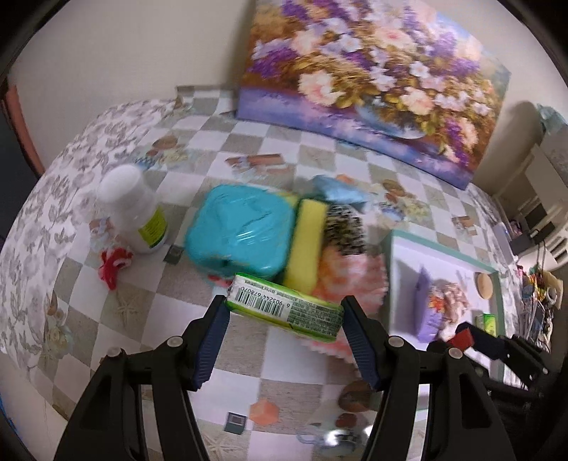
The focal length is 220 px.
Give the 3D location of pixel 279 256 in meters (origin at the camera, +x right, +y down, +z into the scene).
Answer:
(-0.003, 0.010, 0.165)

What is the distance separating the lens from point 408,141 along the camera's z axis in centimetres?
37.1

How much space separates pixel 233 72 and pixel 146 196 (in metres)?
0.415

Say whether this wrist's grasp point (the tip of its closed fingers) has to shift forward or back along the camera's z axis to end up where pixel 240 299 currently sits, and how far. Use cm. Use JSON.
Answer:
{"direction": "back", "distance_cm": 2.2}

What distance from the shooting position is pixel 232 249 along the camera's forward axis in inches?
6.22

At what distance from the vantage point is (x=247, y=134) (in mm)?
366

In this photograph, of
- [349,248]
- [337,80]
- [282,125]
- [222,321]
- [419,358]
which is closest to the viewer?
[419,358]

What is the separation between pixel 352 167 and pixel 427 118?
221mm

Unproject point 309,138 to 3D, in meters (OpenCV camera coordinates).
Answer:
(0.050, -0.204, 0.384)

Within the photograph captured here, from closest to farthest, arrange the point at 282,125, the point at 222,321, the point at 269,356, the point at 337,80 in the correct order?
the point at 222,321, the point at 269,356, the point at 337,80, the point at 282,125

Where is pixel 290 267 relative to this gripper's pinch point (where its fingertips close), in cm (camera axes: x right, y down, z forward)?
(0.6, -1.6, 4.2)

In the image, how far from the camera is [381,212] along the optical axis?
315 millimetres

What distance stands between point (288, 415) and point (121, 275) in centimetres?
24.5

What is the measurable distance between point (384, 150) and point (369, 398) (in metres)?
0.444

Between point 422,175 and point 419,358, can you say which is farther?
point 422,175

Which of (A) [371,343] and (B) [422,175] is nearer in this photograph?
(A) [371,343]

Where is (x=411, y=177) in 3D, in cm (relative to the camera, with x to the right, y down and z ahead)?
(26.7, -13.7, 38.1)

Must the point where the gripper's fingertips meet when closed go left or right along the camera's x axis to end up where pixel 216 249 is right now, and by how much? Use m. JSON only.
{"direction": "left", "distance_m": 0.049}

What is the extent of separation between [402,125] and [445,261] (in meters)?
0.280

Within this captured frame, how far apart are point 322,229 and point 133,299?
0.725 feet

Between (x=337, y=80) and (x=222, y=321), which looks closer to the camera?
(x=222, y=321)

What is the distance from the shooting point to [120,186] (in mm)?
153

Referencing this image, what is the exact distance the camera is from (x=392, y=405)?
0.147 ft

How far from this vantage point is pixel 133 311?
0.636ft

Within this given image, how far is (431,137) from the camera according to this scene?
1.149 ft

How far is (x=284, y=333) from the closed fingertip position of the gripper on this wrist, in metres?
0.101

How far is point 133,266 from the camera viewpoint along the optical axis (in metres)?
0.219
